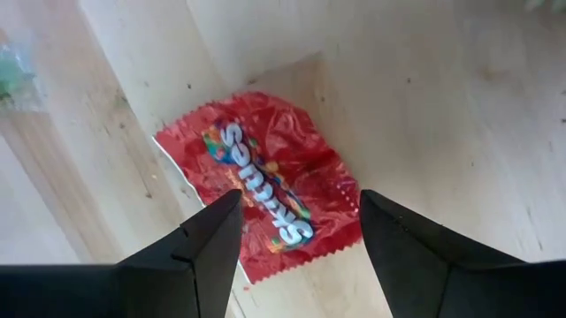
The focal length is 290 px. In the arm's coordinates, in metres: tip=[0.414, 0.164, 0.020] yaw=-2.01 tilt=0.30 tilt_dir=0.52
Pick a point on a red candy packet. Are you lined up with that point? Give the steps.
Red candy packet: pixel (256, 185)
Spot straight below the gripper: (313, 197)
Gap right in the image ≈ -0.023 m
Gap up in the image ≈ 0.006 m
Image right, in the arm's axes = (cos(yaw), sin(yaw)) = (cos(-2.01), sin(-2.01)) = (-0.425, -0.905)
Image up, in the arm's axes = (-sin(yaw), cos(yaw)) = (0.905, -0.425)
Move = gap right · image right + gap up · image up = -0.023 · (-0.425, -0.905) + 0.006 · (0.905, -0.425) = (0.015, 0.018) m
New position = tip + move = (0.414, 0.164) + (0.015, 0.018) = (0.429, 0.182) m
Length of the move = √(0.015² + 0.018²) = 0.023 m
Lined up (within 0.02 m)? 0.023 ≥ 0.02, so no
